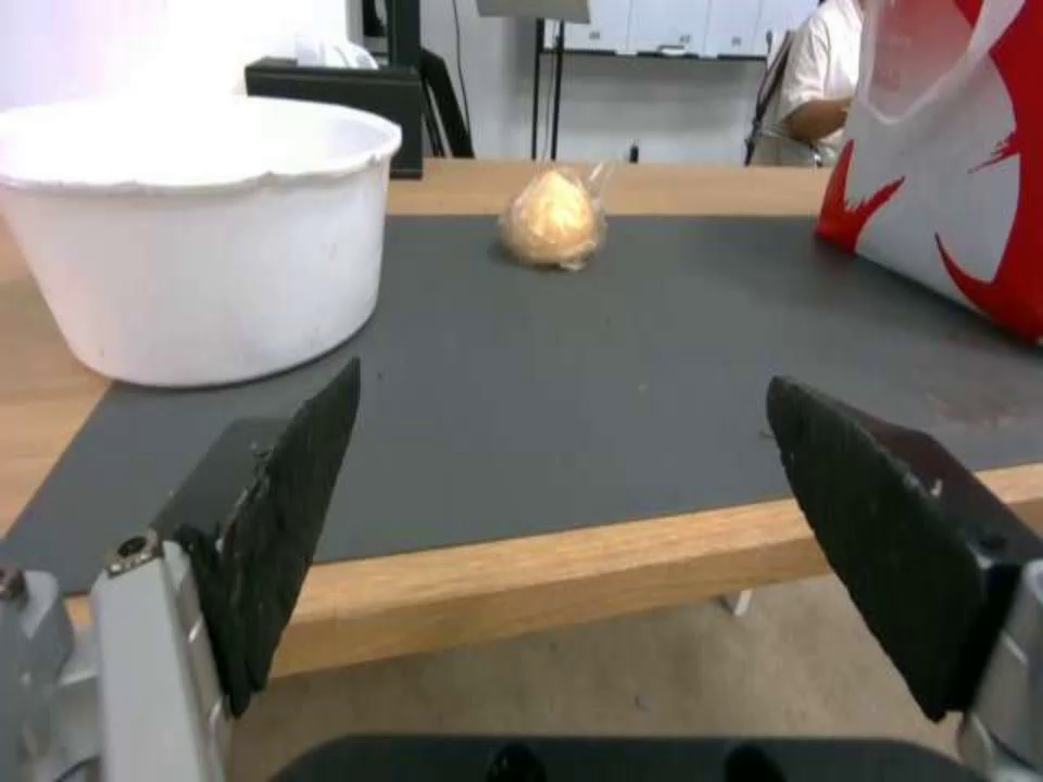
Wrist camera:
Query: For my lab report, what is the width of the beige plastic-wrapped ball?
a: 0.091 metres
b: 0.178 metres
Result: a
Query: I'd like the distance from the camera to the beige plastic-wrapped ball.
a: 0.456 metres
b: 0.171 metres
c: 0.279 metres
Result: a
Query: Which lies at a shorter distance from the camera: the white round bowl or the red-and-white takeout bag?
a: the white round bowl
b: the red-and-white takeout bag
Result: a
